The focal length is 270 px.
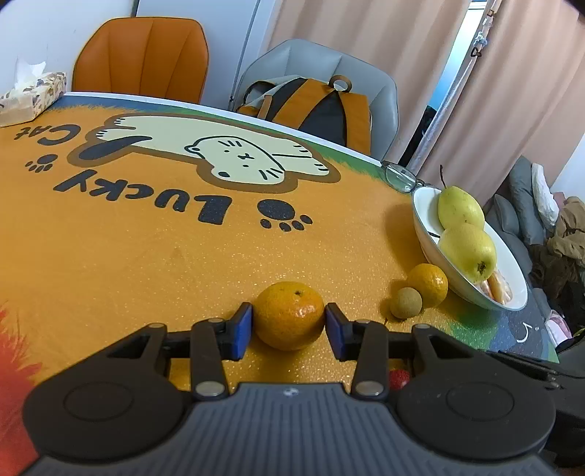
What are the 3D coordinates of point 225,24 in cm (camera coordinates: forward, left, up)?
(71.3, 23.2, 78.2)

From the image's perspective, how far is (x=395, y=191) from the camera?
383 mm

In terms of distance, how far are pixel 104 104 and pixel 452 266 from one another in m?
0.539

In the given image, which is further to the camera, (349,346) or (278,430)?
(349,346)

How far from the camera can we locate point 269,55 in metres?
0.657

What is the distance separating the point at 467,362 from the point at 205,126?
1.279ft

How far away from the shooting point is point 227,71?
2.752 ft

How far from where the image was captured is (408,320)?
210mm

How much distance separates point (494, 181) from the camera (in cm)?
154.4

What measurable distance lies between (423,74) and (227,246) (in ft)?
5.097

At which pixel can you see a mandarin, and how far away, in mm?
(289, 314), 136 mm

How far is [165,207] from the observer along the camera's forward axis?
0.216 metres

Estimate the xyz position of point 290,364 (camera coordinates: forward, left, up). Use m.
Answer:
(0.156, 0.000, -0.074)

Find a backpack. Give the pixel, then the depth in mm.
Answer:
[310,106], 623 mm

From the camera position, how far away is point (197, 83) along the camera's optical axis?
0.752 metres

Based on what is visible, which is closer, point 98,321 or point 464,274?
point 98,321

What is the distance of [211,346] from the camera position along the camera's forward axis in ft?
0.266

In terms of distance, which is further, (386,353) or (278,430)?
(386,353)

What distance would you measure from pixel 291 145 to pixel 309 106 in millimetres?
317
